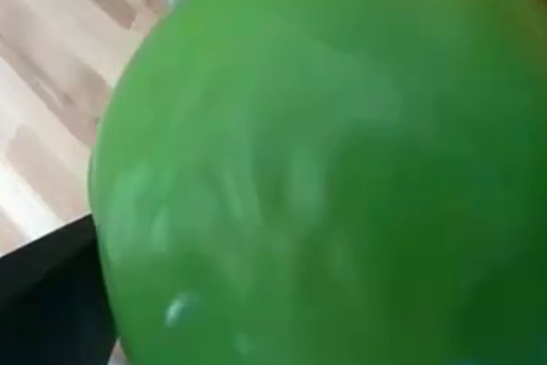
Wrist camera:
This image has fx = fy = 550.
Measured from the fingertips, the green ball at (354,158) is 50 mm away.
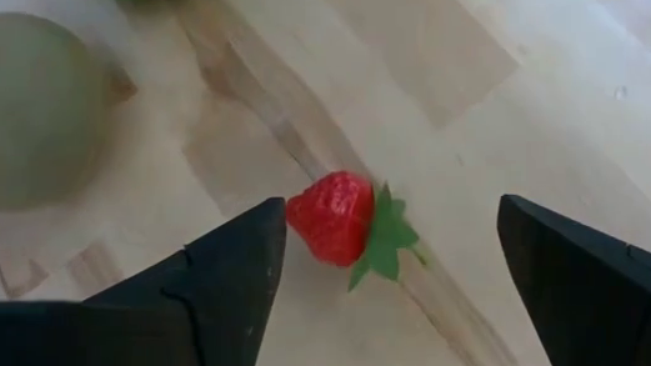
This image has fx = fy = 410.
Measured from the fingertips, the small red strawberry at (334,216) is 29 mm away.
